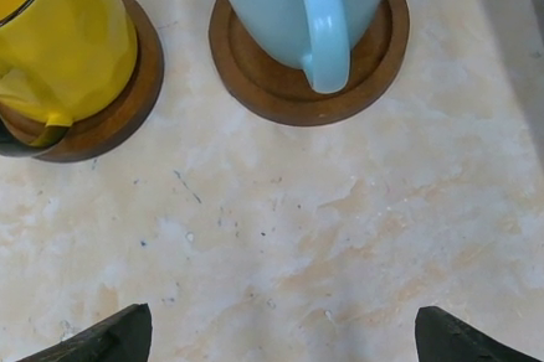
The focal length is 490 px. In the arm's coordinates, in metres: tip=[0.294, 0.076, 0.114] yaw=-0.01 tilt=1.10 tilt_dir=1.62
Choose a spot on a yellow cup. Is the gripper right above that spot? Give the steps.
Yellow cup: pixel (22, 13)
Spot straight below the gripper: (308, 335)
Gap right in the image ≈ -0.101 m
Gap up in the image ≈ 0.116 m
Image right, in the arm's axes = (cos(yaw), sin(yaw)) = (cos(-0.01), sin(-0.01)) = (1.000, -0.010)
Image up, in the arm's axes = (-sin(yaw), cos(yaw)) = (0.010, 1.000)
Move = gap right × image right + gap up × image up = -0.101 × (1.000, -0.010) + 0.116 × (0.010, 1.000) = (-0.100, 0.117) m
Goal = tip + move = (0.294, 0.076) + (-0.100, 0.117) = (0.194, 0.193) m
Distance to move = √((-0.100)² + 0.117²) = 0.154 m
Lined up (within 0.02 m)? 0.154 ≥ 0.02, so no
